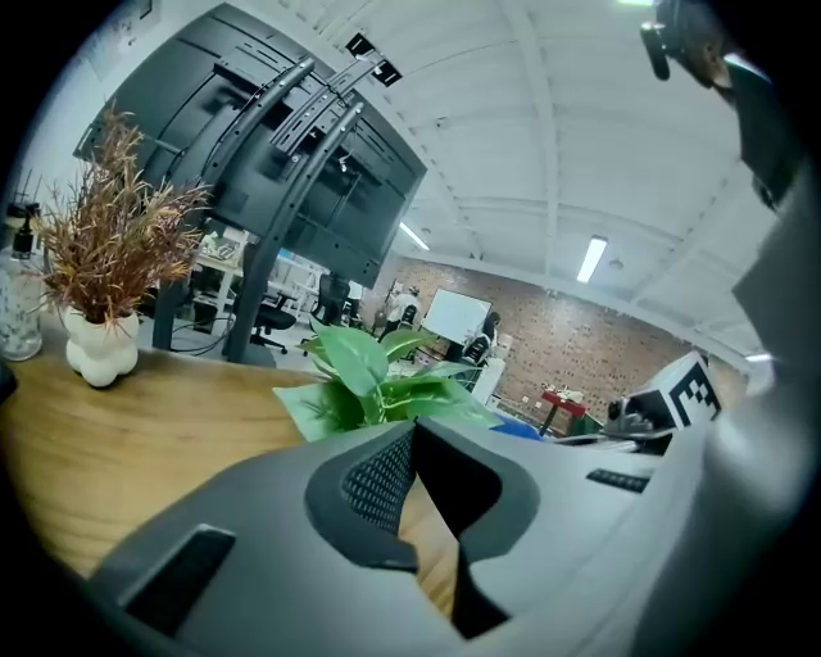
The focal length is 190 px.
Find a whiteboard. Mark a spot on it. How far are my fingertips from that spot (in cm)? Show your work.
Where the fingertips would meet: pixel (424, 416), depth ≈ 11.0 cm
Whiteboard: pixel (454, 316), depth ≈ 356.0 cm
Forward = object depth − fingertip depth = 356.0 − 11.0 = 345.0 cm
Right of the fingertips ≈ 80.1 cm
Down from the fingertips ≈ -26.1 cm
Distance = √(forward² + right² + down²) = √(345.0² + 80.1² + (-26.1)²) = 355.1 cm
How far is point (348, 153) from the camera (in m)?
0.463
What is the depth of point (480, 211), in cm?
258.0
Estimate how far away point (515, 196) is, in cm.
202.7
